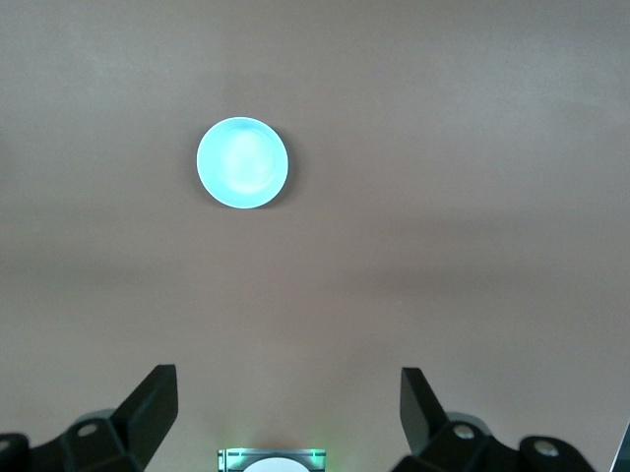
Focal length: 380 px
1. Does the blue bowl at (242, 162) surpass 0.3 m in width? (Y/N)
N
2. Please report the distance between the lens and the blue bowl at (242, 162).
The depth of the blue bowl at (242, 162) is 54.4 cm.
